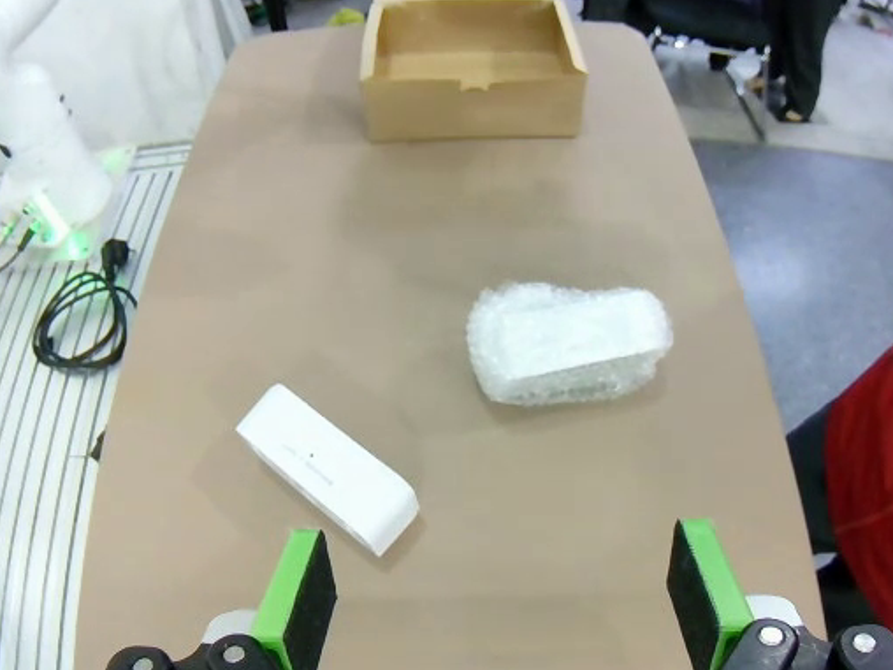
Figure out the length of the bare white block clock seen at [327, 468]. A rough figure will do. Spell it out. One hundred thirty-nine millimetres
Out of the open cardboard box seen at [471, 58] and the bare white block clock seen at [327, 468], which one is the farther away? The open cardboard box
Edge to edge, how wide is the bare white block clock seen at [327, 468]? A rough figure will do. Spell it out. Fifty-two millimetres
